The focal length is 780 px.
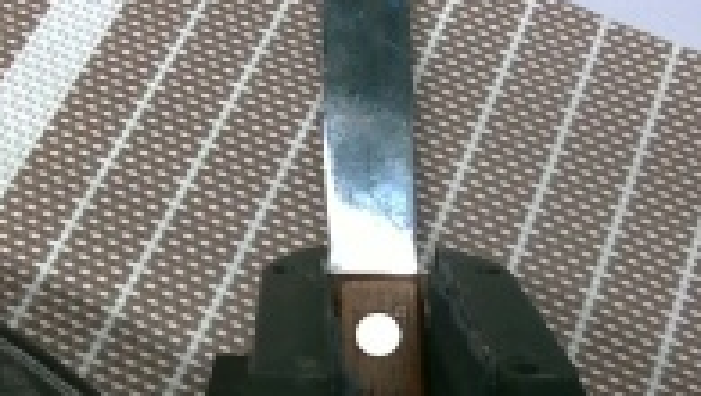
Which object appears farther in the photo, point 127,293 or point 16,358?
point 127,293

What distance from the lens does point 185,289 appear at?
0.12 meters

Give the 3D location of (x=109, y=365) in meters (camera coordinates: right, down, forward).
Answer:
(-0.035, 0.024, 0.110)

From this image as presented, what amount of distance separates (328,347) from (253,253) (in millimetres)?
44

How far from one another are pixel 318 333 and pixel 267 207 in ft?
0.15

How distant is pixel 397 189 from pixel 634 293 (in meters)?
0.05

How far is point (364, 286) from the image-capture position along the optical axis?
0.09 metres

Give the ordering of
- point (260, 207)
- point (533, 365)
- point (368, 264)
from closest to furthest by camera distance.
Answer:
point (533, 365), point (368, 264), point (260, 207)

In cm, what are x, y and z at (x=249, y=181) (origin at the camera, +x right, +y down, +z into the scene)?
(-1.6, -0.2, 12.4)

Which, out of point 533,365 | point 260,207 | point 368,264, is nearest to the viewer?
point 533,365

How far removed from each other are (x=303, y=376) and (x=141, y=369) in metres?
0.05

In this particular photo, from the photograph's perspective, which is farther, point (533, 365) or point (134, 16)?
point (134, 16)

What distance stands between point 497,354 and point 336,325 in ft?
0.06

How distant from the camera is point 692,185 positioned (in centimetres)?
13.0

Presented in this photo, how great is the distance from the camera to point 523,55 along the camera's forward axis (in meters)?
0.14

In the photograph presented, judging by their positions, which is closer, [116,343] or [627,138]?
[116,343]

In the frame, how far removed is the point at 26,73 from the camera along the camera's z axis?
0.13m

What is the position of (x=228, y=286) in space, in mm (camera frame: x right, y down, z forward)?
(-18, 13, 116)

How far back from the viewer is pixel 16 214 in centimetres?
11.9

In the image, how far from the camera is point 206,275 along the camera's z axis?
0.384 feet

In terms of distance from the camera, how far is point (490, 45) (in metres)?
0.14

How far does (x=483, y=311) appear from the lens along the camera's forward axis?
0.08 m
